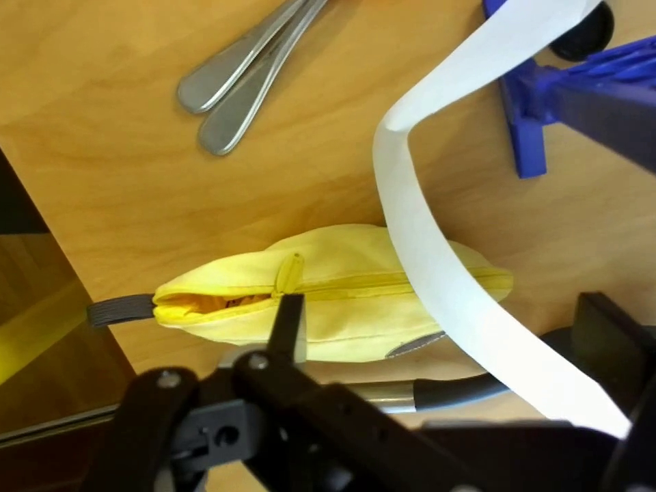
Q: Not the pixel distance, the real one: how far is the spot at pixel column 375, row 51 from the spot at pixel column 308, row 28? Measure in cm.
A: Approximately 3.9 centimetres.
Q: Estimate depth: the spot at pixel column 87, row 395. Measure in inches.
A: Approximately 59.3 inches.
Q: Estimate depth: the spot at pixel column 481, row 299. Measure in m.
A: Approximately 0.202 metres.
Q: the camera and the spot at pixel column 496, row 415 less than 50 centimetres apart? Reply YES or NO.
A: YES.
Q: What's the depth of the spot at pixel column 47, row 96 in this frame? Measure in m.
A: Approximately 0.328 metres.
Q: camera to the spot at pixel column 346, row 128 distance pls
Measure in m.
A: Approximately 0.297 metres.
